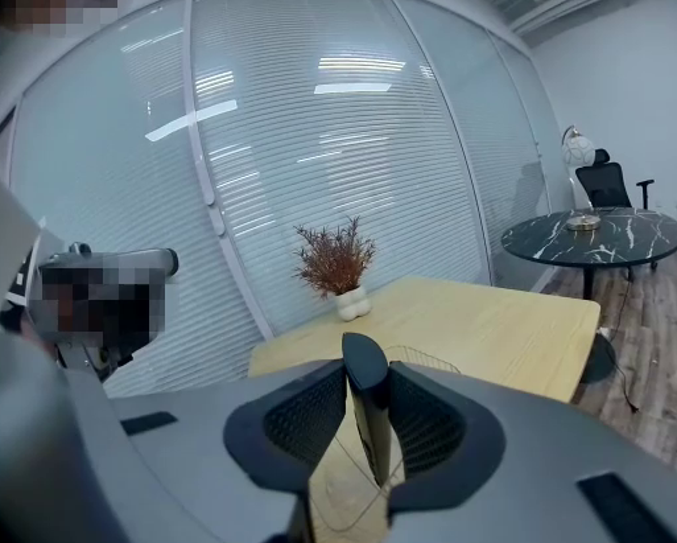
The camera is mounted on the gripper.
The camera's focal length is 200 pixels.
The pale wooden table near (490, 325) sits 11.7in from the camera.
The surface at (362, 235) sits 27.7in from the camera.
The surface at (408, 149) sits 27.8in from the camera.
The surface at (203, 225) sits 22.6in from the camera.
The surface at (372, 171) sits 26.9in from the camera.
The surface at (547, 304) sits 10.1in from the camera.
